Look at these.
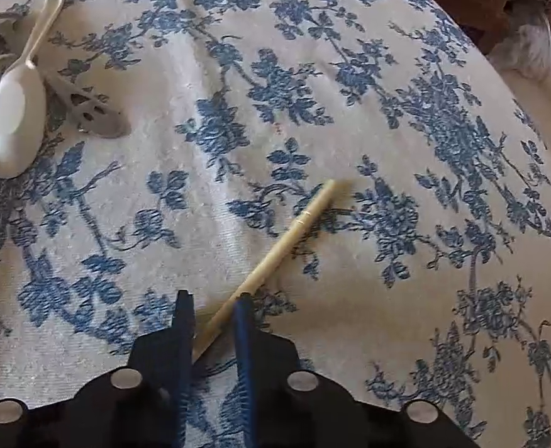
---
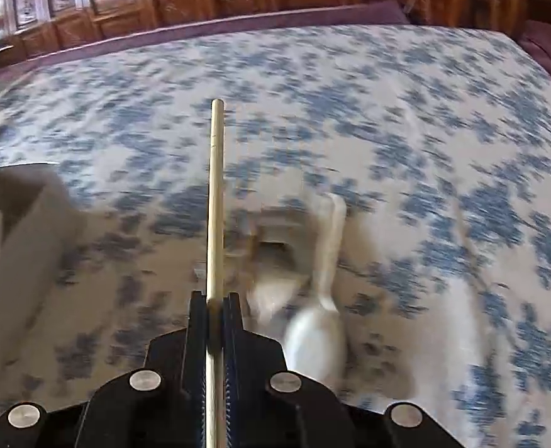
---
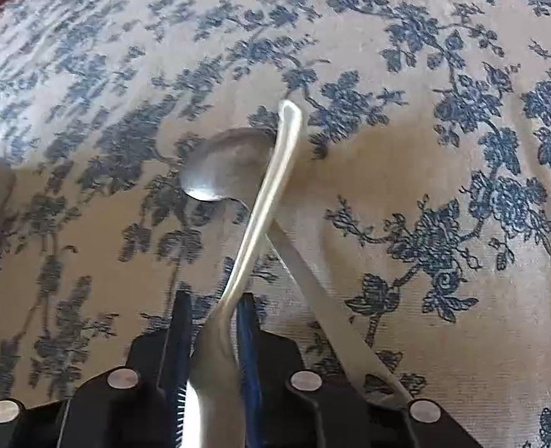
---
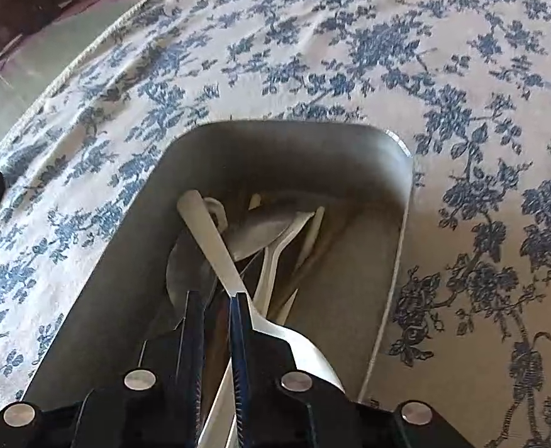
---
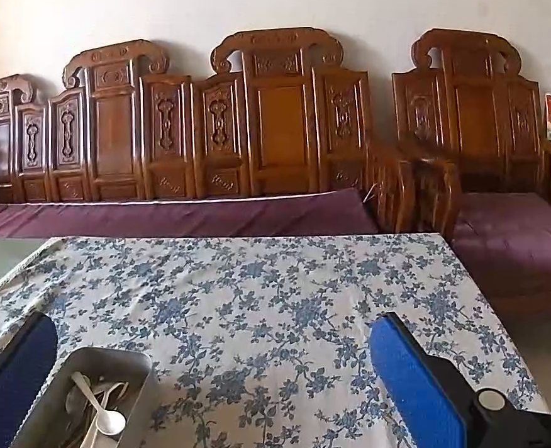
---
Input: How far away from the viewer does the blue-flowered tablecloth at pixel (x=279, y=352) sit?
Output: 0.54 m.
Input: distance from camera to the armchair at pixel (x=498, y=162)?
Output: 1.40 m.
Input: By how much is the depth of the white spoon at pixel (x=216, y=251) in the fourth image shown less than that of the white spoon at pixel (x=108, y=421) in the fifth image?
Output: 0.19 m.
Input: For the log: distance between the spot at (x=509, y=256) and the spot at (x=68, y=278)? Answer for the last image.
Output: 1.10 m.
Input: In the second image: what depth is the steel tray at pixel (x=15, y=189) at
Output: 0.29 m.
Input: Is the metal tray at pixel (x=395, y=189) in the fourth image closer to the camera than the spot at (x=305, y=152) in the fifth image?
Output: Yes.
